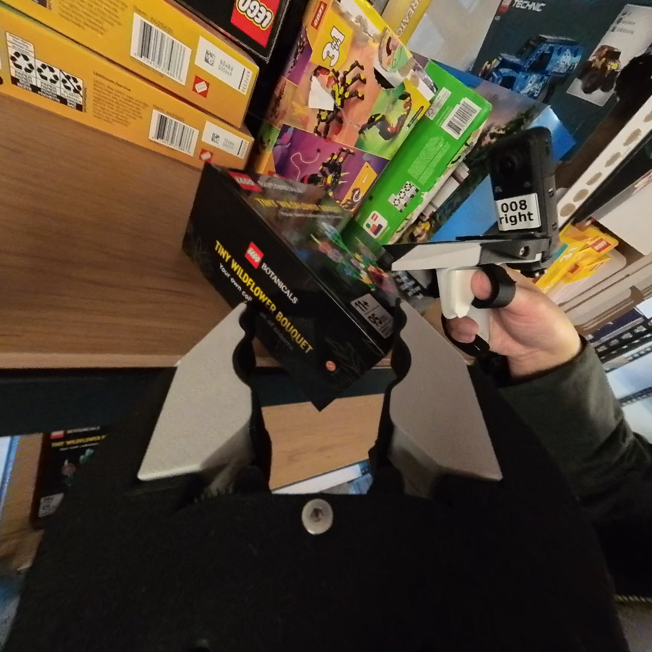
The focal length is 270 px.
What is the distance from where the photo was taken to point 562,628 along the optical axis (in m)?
0.038

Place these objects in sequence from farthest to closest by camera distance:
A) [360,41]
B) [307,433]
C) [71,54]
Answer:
[307,433] > [360,41] > [71,54]

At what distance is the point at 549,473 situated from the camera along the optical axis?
0.060 meters

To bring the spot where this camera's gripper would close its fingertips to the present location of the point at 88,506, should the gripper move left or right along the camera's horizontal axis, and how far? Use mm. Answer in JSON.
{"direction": "left", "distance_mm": 48}

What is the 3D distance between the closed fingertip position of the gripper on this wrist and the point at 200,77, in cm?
20.1

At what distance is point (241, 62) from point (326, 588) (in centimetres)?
29.6

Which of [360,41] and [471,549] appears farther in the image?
[360,41]

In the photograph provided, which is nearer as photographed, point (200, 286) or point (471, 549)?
point (471, 549)

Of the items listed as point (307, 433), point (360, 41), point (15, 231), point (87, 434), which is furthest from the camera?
point (307, 433)

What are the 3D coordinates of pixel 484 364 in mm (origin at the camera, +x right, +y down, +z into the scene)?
(179, 43, 308)

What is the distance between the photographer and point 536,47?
34.5 cm

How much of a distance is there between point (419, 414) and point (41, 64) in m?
0.290

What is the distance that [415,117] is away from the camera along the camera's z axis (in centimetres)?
29.8

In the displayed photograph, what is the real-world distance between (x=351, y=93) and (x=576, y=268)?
53.8 centimetres

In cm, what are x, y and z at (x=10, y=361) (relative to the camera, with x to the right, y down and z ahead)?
(-11.1, 1.2, 9.6)

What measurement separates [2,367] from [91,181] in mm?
127

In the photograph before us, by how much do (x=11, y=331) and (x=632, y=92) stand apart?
50.6cm

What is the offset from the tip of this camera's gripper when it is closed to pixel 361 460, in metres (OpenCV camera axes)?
(0.101, 0.401, 0.630)

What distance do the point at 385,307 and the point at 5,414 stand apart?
175 mm

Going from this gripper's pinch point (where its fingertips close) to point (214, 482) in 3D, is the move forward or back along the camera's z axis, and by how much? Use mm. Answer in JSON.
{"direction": "back", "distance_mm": 88}

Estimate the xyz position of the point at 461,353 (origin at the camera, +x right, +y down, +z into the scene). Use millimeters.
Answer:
(150, 30, 303)

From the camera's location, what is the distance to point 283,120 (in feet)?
0.821

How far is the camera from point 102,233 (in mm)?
148

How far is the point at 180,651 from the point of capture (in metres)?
0.037

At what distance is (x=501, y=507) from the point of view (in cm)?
5.5

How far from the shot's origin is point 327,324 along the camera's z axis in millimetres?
133

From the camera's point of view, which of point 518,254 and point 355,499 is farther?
point 518,254
